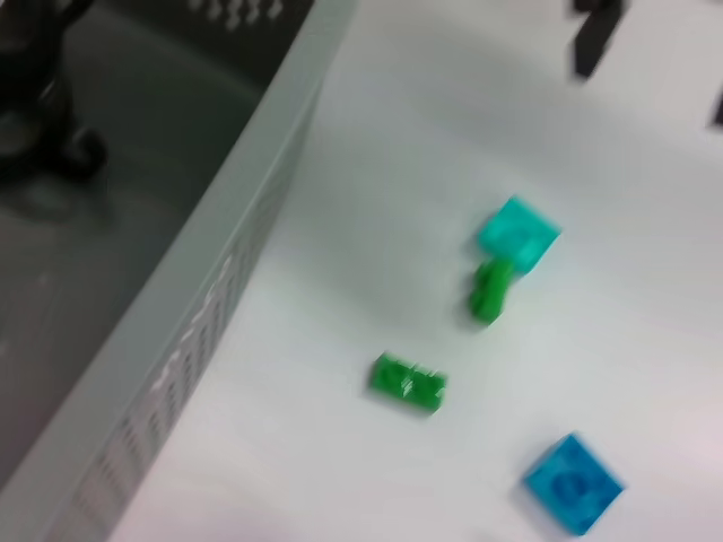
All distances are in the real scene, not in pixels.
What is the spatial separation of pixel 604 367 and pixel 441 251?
0.097 meters

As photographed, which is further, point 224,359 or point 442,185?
point 442,185

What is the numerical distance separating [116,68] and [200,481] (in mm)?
207

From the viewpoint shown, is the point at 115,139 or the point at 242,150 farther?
the point at 115,139

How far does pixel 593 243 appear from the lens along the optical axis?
37.1 cm

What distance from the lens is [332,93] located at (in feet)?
1.227

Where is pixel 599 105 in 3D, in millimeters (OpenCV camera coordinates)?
(148, -103, 421)

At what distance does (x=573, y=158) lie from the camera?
0.396 meters

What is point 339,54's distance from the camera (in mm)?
388

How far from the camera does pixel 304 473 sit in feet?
0.917

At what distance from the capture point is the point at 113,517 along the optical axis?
0.838ft

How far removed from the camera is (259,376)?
0.293 meters

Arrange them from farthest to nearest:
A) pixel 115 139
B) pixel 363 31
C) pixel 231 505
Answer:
pixel 363 31 → pixel 115 139 → pixel 231 505

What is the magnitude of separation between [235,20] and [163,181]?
0.084 metres

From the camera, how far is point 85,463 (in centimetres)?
12.3

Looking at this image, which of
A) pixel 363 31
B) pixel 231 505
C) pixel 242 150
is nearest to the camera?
pixel 242 150

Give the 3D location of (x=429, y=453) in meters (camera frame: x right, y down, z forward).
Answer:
(0.032, 0.076, 0.296)

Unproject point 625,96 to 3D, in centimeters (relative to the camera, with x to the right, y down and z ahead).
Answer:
(16.8, -11.1, 43.0)

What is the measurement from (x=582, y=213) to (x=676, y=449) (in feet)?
0.426

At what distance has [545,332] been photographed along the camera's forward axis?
338 mm

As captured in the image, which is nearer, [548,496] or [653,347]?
[548,496]

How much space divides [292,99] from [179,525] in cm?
17.1

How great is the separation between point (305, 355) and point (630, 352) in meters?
0.164
